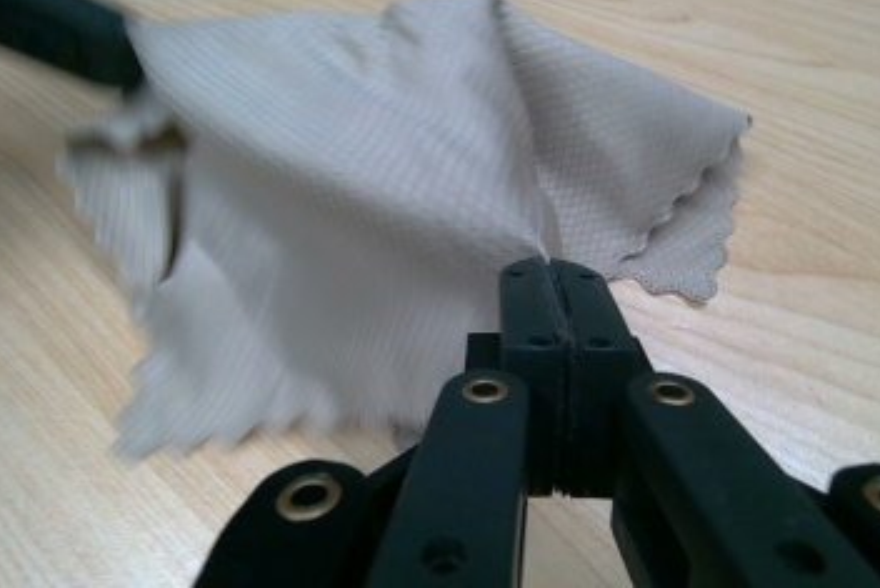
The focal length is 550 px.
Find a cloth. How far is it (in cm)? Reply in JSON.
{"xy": [348, 213], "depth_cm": 12.4}
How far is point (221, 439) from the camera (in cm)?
14.9
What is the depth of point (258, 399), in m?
0.15
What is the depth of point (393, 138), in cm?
12.6
